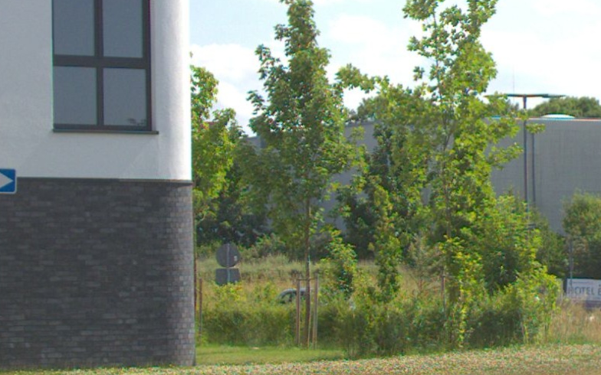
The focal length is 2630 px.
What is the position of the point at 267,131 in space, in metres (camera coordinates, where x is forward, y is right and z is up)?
(50.12, -0.64, 1.06)

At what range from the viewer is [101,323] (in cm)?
3957

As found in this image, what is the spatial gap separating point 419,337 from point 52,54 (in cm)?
729

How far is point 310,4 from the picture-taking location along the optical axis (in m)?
50.3

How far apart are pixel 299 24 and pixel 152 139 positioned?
1048 cm

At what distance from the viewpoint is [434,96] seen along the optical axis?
43.5 m

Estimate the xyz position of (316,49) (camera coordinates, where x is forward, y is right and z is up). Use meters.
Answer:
(50.14, 0.32, 2.62)

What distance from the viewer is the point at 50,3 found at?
39393 millimetres

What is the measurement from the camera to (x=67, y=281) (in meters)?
39.3

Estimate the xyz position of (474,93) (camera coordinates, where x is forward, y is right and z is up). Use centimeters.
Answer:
(4330, 286, 154)

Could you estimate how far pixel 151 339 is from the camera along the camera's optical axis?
1572 inches

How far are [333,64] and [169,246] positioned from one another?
1051 cm

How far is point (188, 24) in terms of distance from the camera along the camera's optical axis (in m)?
40.5

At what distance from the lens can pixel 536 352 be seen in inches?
1508

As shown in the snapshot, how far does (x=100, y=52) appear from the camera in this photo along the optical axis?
131ft

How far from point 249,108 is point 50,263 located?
700 inches
